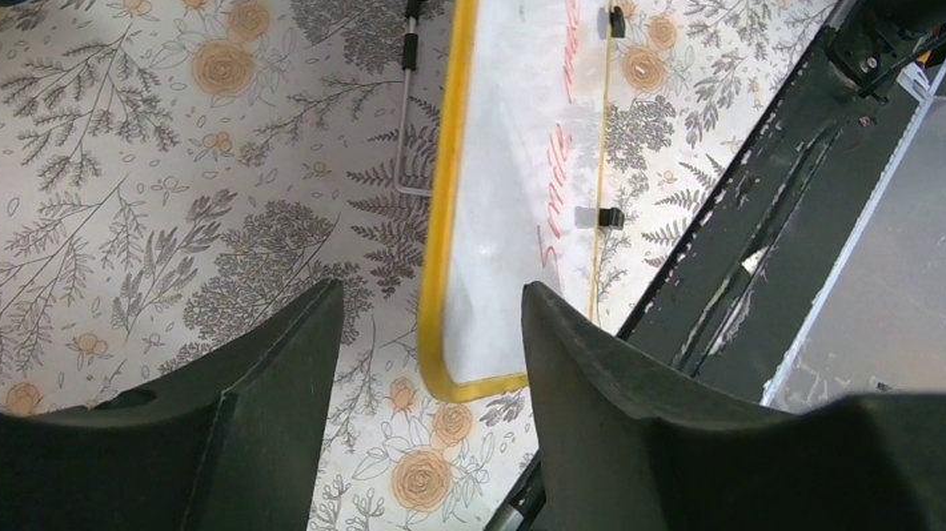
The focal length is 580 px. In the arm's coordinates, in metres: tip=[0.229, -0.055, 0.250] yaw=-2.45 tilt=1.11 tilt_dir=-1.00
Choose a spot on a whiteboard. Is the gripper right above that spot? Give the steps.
Whiteboard: pixel (514, 234)
Where the gripper would land: (429, 292)
Gap right in the picture ≈ 0.043 m
Gap up in the picture ≈ 0.027 m
Picture right, in the arm's axes = (cos(yaw), sin(yaw)) = (cos(-2.45), sin(-2.45)) = (-0.770, -0.638)
Picture up, in the arm's axes = (-sin(yaw), cos(yaw)) = (0.638, -0.770)
Move = gap right × picture right + gap up × picture up = 0.043 × (-0.770, -0.638) + 0.027 × (0.638, -0.770) = (-0.016, -0.048) m
Target = tip + move = (0.229, -0.055) + (-0.016, -0.048) = (0.213, -0.103) m
Distance to move = √((-0.016)² + (-0.048)²) = 0.051 m
Lined up (within 0.02 m)? 0.051 ≥ 0.02, so no
